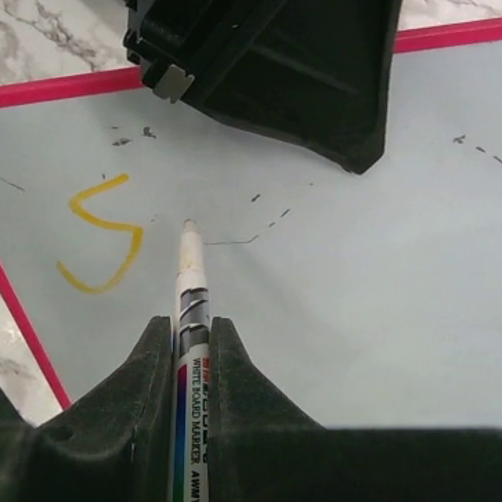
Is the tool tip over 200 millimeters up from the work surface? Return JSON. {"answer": true}
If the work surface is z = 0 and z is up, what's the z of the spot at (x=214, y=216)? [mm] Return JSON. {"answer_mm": 212}
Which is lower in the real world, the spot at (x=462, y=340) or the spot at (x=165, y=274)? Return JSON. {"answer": "spot at (x=462, y=340)"}
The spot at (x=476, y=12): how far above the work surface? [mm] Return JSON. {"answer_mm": 0}
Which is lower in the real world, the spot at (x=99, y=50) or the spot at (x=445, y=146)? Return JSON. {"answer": "spot at (x=99, y=50)"}
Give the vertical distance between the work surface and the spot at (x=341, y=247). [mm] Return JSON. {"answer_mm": 193}
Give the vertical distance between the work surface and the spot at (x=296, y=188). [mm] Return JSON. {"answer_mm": 218}
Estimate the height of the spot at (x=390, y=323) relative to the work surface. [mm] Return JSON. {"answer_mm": 152}
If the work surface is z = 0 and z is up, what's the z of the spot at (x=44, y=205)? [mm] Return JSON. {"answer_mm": 225}
